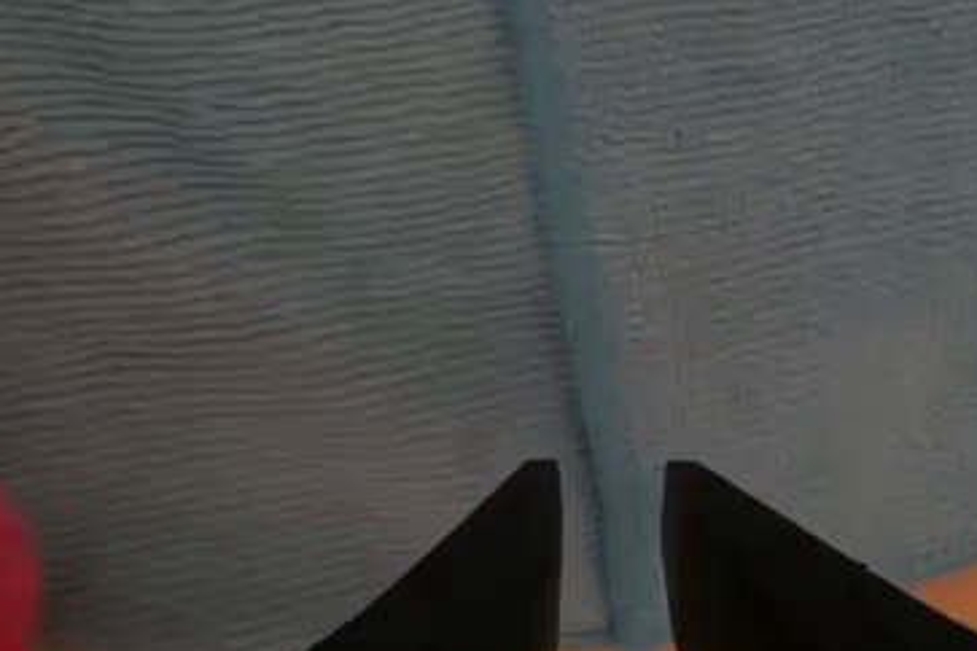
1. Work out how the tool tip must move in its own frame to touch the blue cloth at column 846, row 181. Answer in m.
Measured from the fingertips in the end effector's frame, the blue cloth at column 846, row 181 lies 0.036 m to the right, 0.036 m up and 0.039 m forward.
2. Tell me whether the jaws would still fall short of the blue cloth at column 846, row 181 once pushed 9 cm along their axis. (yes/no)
No
